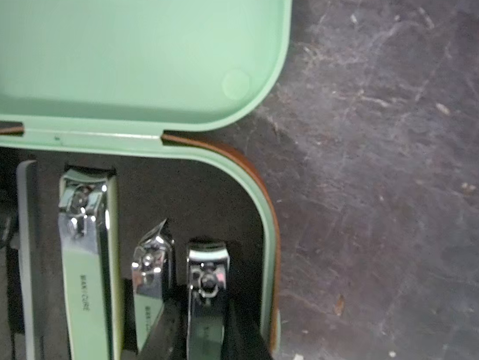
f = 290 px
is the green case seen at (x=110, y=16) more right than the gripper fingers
no
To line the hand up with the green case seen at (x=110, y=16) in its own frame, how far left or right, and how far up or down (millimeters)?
31 to the left, 83 up
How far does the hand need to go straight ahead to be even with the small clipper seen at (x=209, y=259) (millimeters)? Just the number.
7
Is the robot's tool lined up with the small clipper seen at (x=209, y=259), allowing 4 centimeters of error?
yes
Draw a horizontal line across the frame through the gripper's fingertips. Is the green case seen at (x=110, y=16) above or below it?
above
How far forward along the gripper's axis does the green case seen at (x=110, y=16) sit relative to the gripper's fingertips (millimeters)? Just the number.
39
